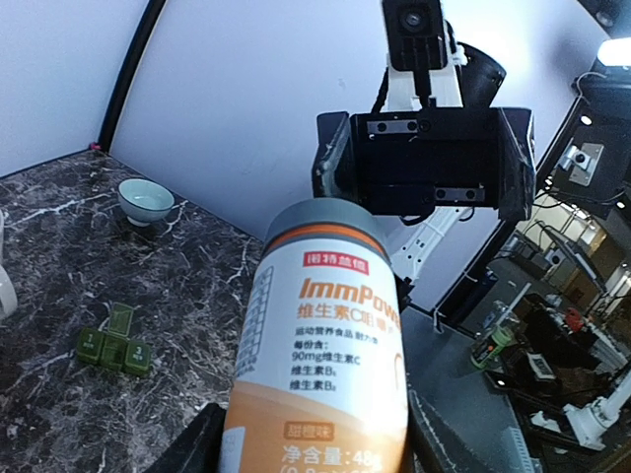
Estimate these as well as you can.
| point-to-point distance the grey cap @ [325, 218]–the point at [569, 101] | 86.5 cm. |
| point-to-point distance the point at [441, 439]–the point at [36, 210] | 63.3 cm. |
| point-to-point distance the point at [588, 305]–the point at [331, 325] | 509.0 cm. |
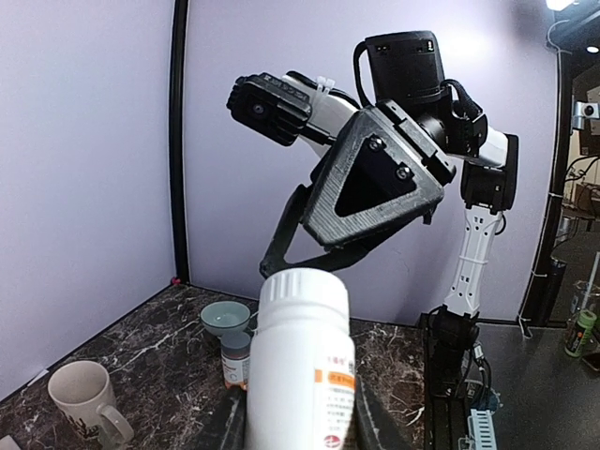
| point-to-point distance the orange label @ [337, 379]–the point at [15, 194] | 64.8 cm. |
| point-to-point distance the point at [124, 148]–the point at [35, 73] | 30.5 cm. |
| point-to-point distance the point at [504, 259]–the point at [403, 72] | 67.6 cm. |
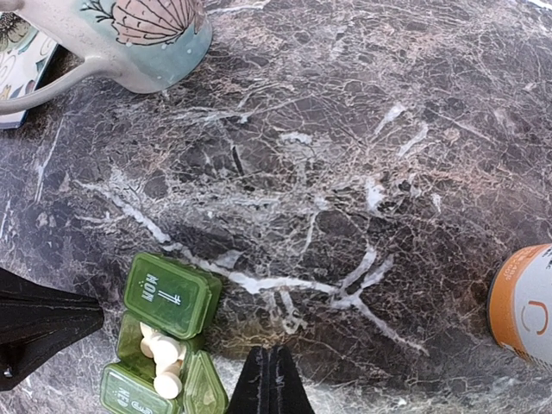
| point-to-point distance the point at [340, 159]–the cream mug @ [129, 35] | 12.0 cm. |
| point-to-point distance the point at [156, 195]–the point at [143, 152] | 3.0 cm. |
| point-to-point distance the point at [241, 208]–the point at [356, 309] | 7.1 cm. |
